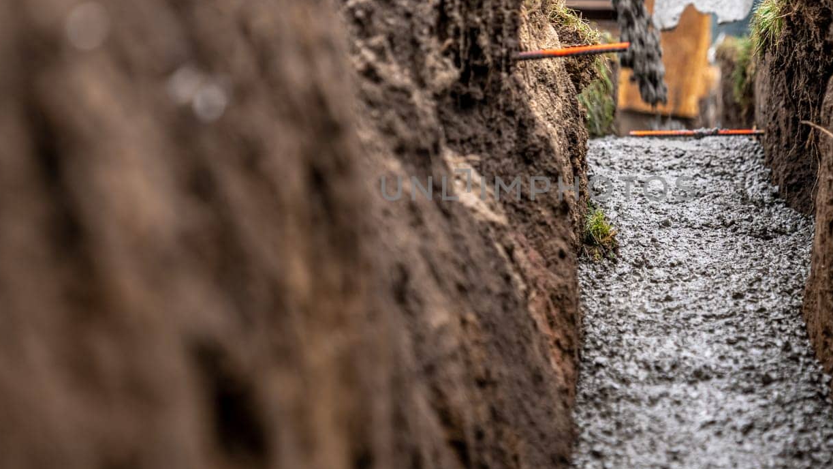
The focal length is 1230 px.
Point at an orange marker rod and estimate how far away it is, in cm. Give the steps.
Location: (697, 132)
Edges: (631, 133), (765, 132)
Apparent span = sqrt((765 - 631)^2 + (133 - 132)^2) = 134 px
Actual span ≈ 38.0 cm
Depth = focal length * actual span / apparent span = 1230 * 38.0 / 134 = 348.8 cm
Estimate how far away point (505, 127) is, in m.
2.236
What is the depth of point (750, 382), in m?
2.304
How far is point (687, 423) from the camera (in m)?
2.214
